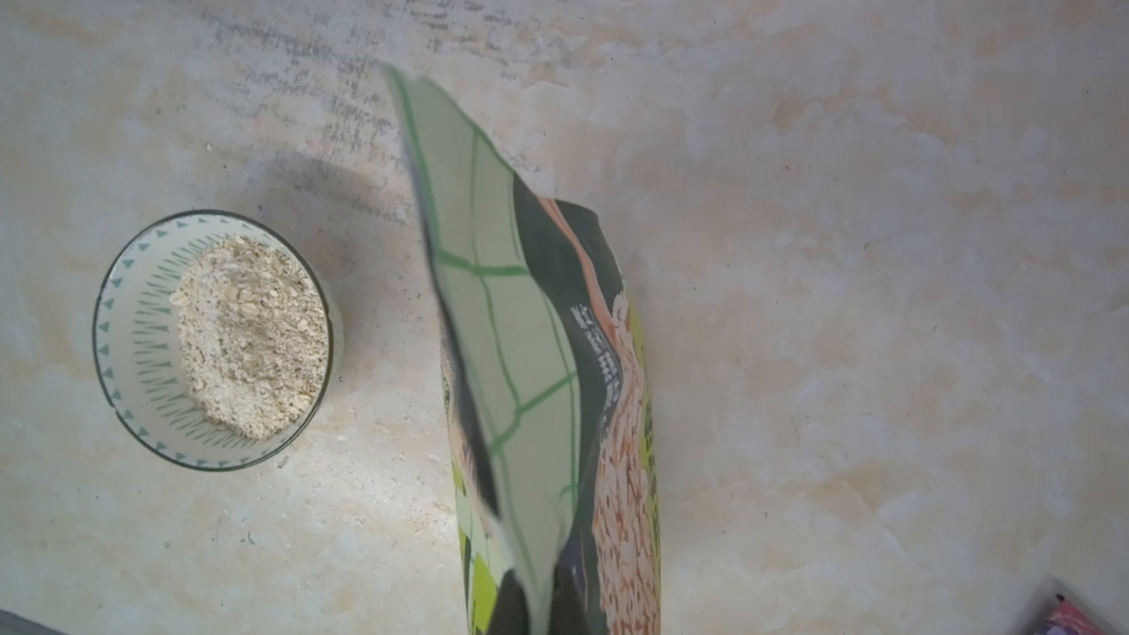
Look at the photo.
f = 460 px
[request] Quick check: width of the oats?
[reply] Around 3.1 in across.
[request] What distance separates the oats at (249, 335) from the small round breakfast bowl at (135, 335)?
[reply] Roughly 2.1 in.
